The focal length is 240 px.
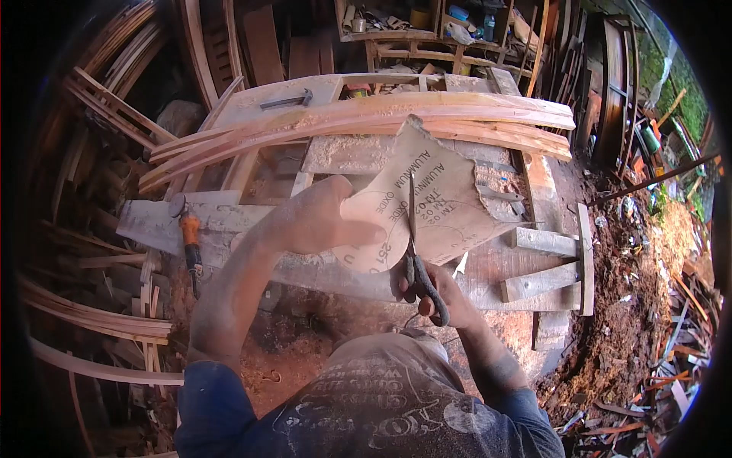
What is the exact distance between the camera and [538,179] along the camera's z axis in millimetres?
631

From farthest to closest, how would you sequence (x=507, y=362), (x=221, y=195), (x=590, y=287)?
(x=221, y=195), (x=590, y=287), (x=507, y=362)

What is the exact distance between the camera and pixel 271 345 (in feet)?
4.136

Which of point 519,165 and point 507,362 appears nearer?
point 507,362

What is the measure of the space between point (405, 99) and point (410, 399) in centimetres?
76.1

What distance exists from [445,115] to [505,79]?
1.892ft

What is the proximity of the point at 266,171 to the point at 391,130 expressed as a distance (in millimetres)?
1372

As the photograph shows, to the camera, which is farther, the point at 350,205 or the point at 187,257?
the point at 187,257

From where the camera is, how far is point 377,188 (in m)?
0.226

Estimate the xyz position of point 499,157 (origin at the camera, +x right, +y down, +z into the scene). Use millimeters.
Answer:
(445, -275, 705)

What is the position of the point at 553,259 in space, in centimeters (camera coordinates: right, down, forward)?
(52.1, 6.7, 52.8)

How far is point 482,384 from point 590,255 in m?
0.512

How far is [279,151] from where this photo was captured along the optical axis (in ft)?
5.535

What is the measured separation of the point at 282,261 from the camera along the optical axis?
58.9cm

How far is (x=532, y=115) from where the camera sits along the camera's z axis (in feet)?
2.023

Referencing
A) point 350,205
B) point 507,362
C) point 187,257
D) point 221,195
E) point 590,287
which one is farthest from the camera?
point 221,195

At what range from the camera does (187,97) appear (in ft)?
5.545

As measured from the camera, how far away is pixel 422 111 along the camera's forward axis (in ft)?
2.124

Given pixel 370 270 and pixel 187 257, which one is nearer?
pixel 370 270

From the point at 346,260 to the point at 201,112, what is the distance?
107.83 inches

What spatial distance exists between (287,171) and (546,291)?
6.212ft

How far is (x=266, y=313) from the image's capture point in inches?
51.91

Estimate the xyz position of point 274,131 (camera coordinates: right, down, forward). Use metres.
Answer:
(-0.339, -0.360, 0.698)
